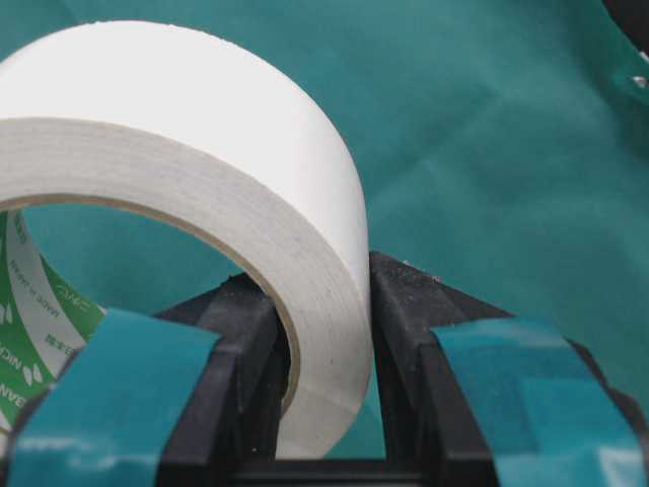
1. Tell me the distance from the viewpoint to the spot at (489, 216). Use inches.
14.6
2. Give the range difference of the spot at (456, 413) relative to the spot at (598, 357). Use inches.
-11.1
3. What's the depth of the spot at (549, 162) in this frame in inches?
14.3
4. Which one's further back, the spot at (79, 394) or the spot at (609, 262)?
spot at (609, 262)
